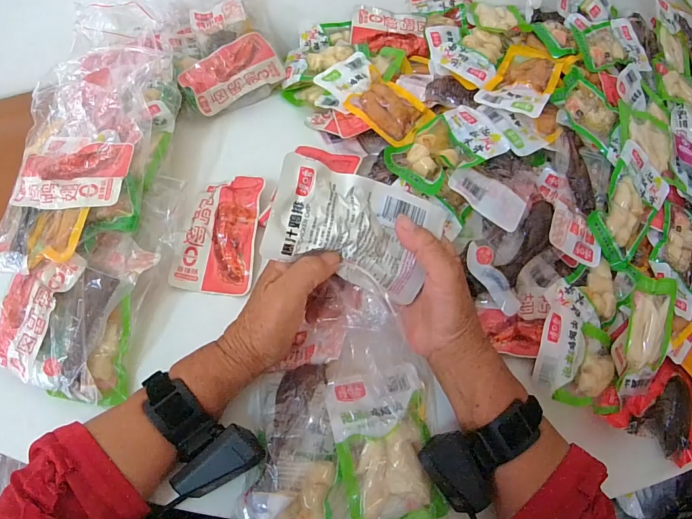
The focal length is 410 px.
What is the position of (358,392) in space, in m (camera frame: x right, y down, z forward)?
(0.013, 0.104, 0.309)

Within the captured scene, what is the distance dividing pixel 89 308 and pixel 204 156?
9.34 inches

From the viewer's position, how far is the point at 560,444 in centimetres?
26.5

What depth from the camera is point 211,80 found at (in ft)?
1.509

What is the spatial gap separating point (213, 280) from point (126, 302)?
3.37 inches

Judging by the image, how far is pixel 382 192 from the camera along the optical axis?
0.309 meters

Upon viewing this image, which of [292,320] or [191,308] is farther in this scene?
[191,308]

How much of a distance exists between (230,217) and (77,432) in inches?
9.69

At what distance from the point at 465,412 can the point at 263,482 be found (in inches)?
6.37

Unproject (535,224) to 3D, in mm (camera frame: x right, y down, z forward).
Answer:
(196, -35, 381)

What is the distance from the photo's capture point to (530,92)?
15.86 inches

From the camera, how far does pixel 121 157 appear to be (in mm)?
336

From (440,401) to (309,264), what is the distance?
17.3cm

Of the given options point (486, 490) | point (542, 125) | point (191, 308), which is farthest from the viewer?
point (542, 125)

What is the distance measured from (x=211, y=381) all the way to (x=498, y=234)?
296 mm

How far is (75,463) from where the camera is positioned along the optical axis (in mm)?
203

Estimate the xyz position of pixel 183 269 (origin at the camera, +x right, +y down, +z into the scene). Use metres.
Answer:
(-0.154, 0.009, 0.364)

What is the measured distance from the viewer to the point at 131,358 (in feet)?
1.028

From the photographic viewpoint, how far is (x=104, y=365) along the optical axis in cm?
29.8

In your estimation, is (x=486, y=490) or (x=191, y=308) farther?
(x=191, y=308)

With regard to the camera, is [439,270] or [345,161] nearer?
[439,270]

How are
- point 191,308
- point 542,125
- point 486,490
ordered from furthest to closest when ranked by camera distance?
point 542,125, point 191,308, point 486,490

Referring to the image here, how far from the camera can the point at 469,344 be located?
11.49 inches
